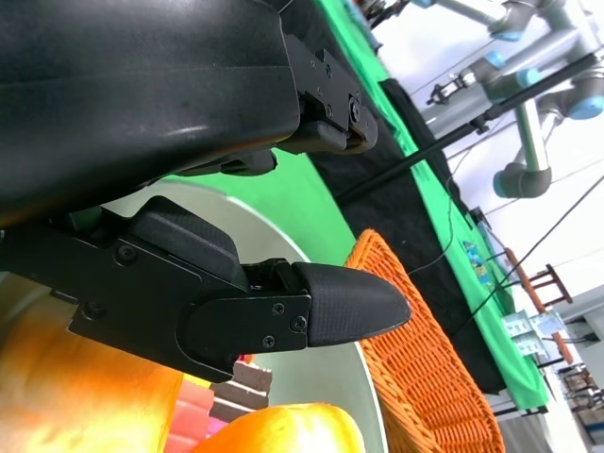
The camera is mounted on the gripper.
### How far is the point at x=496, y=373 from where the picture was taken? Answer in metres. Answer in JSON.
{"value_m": 0.895}

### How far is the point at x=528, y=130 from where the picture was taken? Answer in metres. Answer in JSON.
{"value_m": 1.225}

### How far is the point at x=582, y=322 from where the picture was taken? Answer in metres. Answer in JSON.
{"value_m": 1.350}

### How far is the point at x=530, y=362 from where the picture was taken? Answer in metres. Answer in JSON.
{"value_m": 0.907}

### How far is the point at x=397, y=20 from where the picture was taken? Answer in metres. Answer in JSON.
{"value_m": 1.590}

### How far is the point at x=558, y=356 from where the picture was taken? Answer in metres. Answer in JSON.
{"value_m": 0.982}

